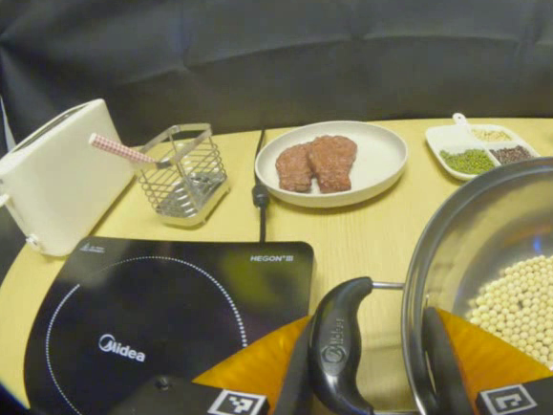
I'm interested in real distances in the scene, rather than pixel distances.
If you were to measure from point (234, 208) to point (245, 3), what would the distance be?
1.342 ft

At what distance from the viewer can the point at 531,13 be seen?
0.312 m

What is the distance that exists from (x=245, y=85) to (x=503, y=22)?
525 mm

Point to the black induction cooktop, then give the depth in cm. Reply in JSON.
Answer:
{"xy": [166, 313], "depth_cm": 20.7}

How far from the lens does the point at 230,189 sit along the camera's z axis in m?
0.458

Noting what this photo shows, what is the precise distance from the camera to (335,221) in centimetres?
35.2

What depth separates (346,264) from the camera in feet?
0.970

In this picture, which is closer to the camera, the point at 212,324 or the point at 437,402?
the point at 437,402

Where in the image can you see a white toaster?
(56,179)

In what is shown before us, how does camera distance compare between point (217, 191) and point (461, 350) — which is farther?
point (217, 191)

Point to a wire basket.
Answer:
[185,169]

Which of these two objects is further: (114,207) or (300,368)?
(114,207)

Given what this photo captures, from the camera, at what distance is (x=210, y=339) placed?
0.181 meters

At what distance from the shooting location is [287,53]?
1.616 feet

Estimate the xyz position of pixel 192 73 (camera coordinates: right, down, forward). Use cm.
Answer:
(-18.6, -29.0, 54.3)

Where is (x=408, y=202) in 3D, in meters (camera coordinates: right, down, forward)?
(0.160, -0.006, 0.347)

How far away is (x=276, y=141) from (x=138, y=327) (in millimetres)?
381

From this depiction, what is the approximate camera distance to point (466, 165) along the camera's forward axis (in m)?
0.356

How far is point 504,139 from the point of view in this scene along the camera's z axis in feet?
1.277

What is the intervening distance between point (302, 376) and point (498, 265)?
0.577 ft
